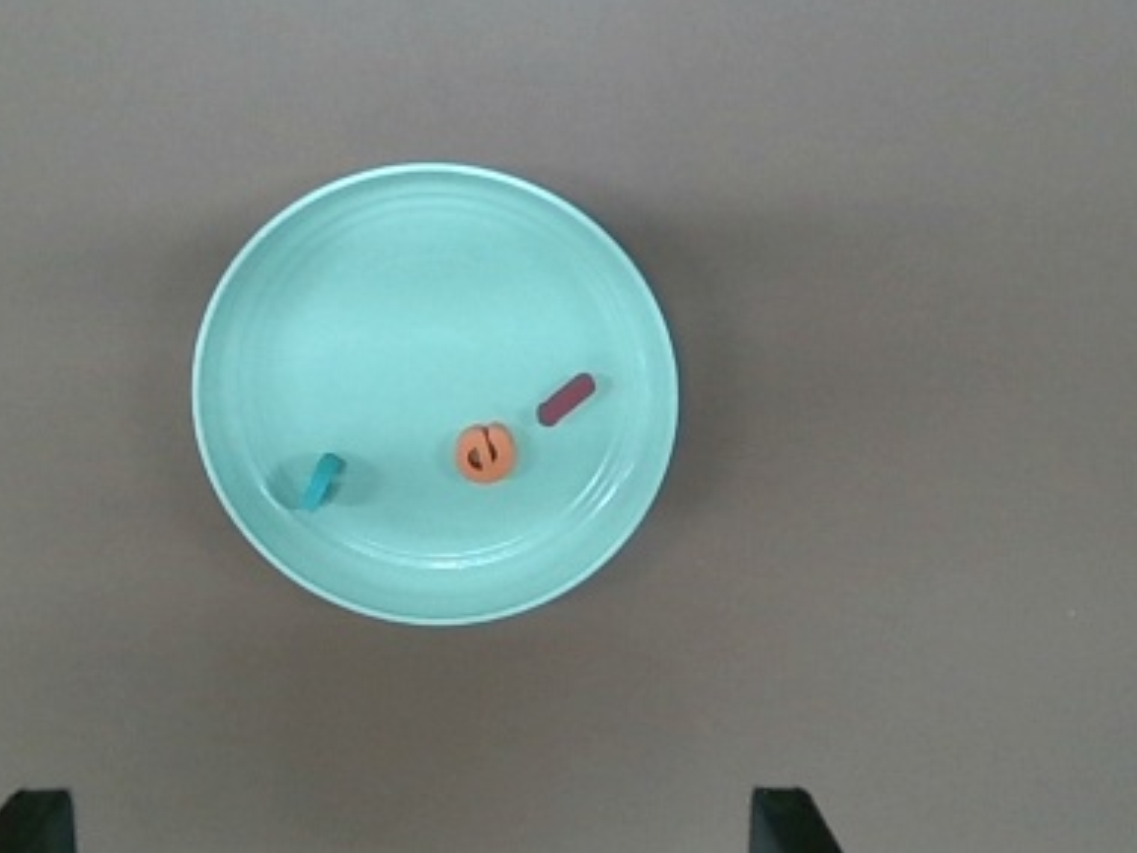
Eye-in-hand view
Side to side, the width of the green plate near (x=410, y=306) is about 0.197 m.
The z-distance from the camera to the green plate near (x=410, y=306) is 0.477 m.
